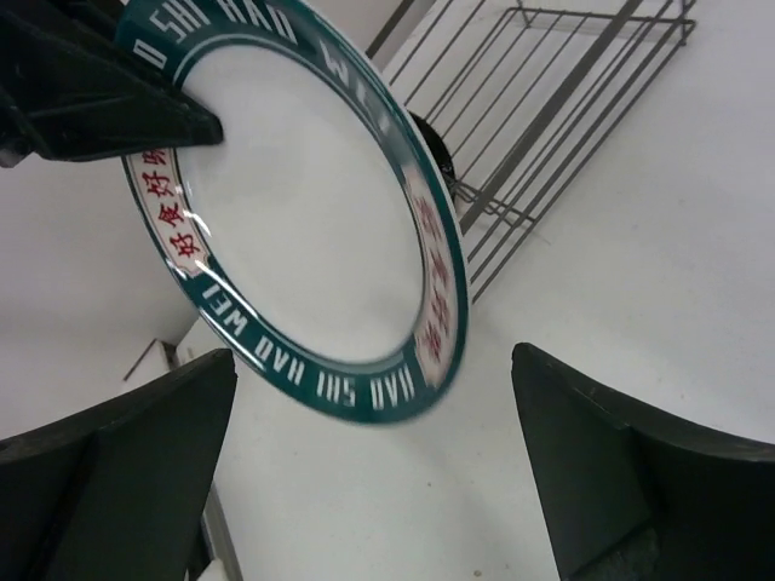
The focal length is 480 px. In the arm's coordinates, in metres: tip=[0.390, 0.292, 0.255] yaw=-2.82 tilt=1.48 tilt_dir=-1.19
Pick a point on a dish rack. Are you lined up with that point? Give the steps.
Dish rack: at (523, 85)
Spot straight below the gripper: (595, 481)
Gap right in the picture ≈ 0.027 m, ignoring height (the point only appears left of the landing spot because of the viewpoint)
Gap up in the picture ≈ 0.371 m
Picture right, in the arm's axes = (cos(yaw), sin(yaw)) = (cos(-2.82), sin(-2.82)) = (-0.949, -0.316)
Picture up, in the arm's axes = (-sin(yaw), cos(yaw)) = (0.316, -0.949)
Move = gap right × picture right + gap up × picture up = 0.027 × (-0.949, -0.316) + 0.371 × (0.316, -0.949) = (0.092, -0.361) m
New position = tip + move = (0.390, 0.292) + (0.092, -0.361) = (0.482, -0.069) m
Length of the move = √(0.092² + (-0.361)²) = 0.373 m
Lined up (within 0.02 m)? 0.373 ≥ 0.02, so no
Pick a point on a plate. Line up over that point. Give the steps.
Plate: at (308, 235)
Spot straight below the gripper: (595, 481)
Gap right in the picture ≈ -0.043 m
Gap up in the picture ≈ 0.074 m
Picture right, in the arm's axes = (cos(yaw), sin(yaw)) = (cos(-2.82), sin(-2.82)) = (-0.949, -0.316)
Picture up, in the arm's axes = (-sin(yaw), cos(yaw)) = (0.316, -0.949)
Move = gap right × picture right + gap up × picture up = -0.043 × (-0.949, -0.316) + 0.074 × (0.316, -0.949) = (0.064, -0.057) m
New position = tip + move = (0.390, 0.292) + (0.064, -0.057) = (0.454, 0.235) m
Length of the move = √(0.064² + (-0.057)²) = 0.086 m
Lined up to begin with (within 0.02 m)? 0.086 ≥ 0.02, so no
